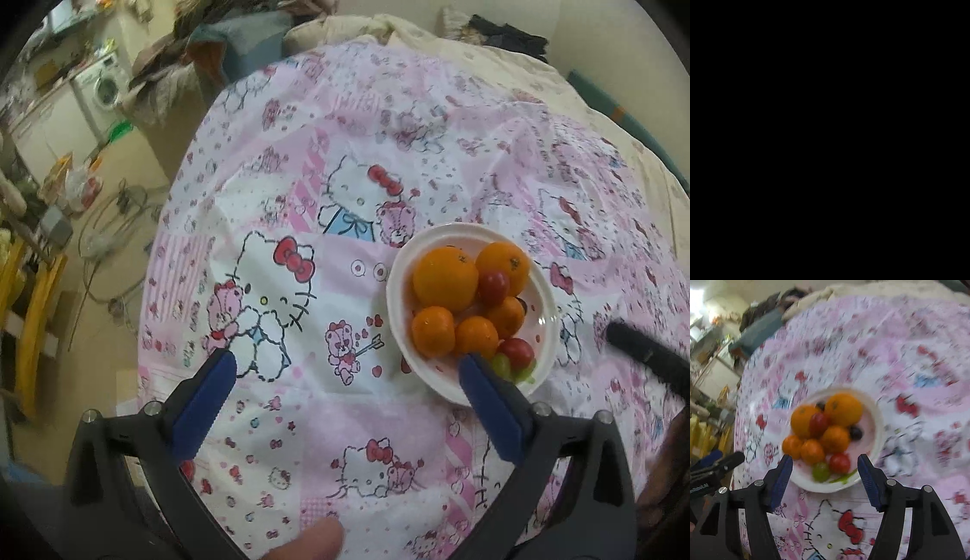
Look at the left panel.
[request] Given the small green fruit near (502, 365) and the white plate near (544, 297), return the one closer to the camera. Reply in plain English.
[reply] Of the small green fruit near (502, 365) and the white plate near (544, 297), the lower depth value goes to the small green fruit.
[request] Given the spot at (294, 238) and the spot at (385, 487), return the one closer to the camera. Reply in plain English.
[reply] Of the spot at (294, 238) and the spot at (385, 487), the lower depth value goes to the spot at (385, 487).
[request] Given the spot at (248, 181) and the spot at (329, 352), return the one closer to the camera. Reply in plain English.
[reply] Of the spot at (248, 181) and the spot at (329, 352), the lower depth value goes to the spot at (329, 352).
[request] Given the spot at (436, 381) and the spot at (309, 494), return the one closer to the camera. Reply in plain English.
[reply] Of the spot at (436, 381) and the spot at (309, 494), the lower depth value goes to the spot at (309, 494).
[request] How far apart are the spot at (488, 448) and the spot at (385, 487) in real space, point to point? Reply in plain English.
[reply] The distance from the spot at (488, 448) to the spot at (385, 487) is 10 cm.
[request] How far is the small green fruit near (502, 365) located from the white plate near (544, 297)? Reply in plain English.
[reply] The actual distance between the small green fruit near (502, 365) and the white plate near (544, 297) is close to 11 cm.
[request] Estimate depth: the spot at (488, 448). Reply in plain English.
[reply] From where the picture was taken, the spot at (488, 448) is about 18 cm away.
